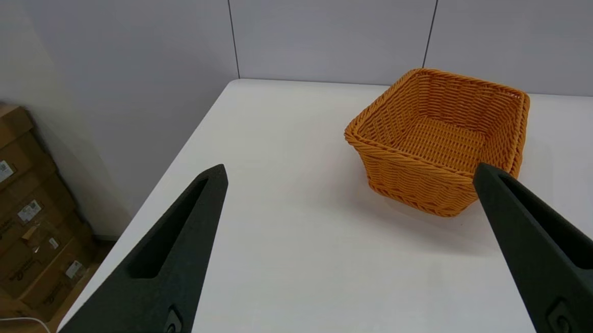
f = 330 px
Tell me how wide the basket seen at column 442, row 123 is. Use cm. Just the number. 20
What's the depth of the basket seen at column 442, row 123 in this frame (cm)? Just the number. 59
